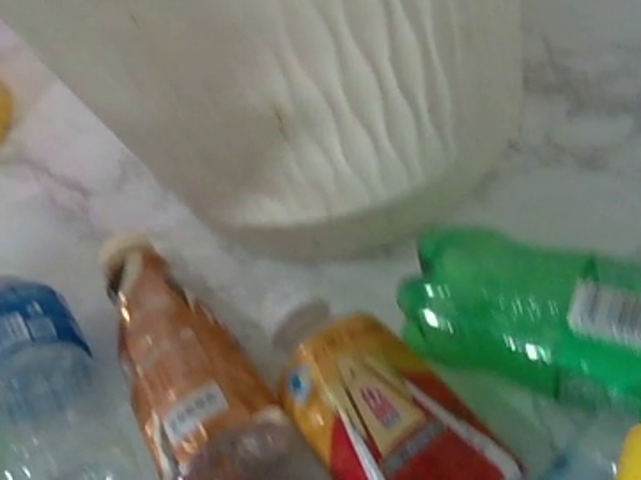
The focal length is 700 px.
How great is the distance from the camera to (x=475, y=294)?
0.924ft

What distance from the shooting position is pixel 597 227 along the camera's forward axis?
1.116 ft

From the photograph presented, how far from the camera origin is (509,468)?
0.246 m

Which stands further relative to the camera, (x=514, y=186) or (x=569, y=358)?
(x=514, y=186)

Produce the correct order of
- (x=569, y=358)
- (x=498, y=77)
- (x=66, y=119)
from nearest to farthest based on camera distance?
(x=569, y=358) < (x=498, y=77) < (x=66, y=119)

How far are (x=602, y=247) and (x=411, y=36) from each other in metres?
0.147

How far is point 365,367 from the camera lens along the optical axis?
10.92 inches

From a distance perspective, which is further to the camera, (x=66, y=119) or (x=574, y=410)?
(x=66, y=119)

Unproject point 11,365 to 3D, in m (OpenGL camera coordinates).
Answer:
(-0.149, -0.061, -0.330)

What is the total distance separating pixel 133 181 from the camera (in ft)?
1.493

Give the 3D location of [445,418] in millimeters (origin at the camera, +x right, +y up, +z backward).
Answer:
(44, -64, -259)

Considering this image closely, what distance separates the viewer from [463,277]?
28.6 centimetres

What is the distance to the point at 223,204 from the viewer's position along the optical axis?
0.338 m

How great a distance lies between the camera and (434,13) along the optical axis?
0.841 feet

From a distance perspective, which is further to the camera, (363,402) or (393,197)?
(393,197)

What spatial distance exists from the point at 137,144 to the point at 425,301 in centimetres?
14.5

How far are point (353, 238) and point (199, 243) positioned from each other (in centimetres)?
10.4

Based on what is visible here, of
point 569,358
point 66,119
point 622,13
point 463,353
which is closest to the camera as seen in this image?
point 569,358

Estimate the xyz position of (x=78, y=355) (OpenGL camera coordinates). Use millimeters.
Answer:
(-121, -58, -346)

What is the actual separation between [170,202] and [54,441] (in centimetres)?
17.1

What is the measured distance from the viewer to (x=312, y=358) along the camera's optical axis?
286 mm

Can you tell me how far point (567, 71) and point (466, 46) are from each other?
0.134 m

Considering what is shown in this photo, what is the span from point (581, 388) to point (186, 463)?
15.1cm
